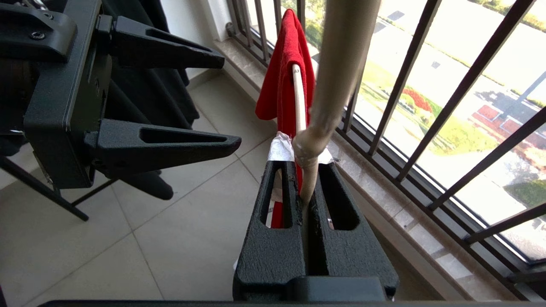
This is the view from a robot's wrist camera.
Point x=170, y=105 — depth? Give it in cm.
~69.9 cm
